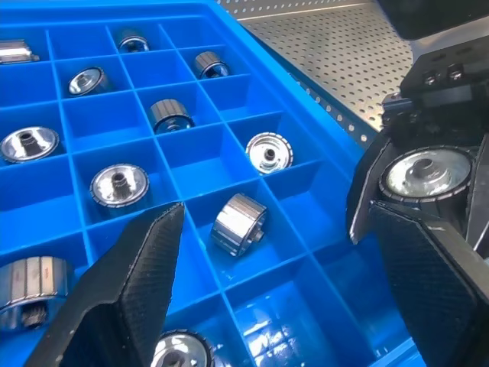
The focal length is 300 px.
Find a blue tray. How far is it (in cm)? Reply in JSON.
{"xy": [304, 300], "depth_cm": 17.2}
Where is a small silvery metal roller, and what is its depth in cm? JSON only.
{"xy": [169, 115], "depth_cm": 21.8}
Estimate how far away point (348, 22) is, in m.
0.58
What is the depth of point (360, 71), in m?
0.45
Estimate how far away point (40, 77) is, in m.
0.24
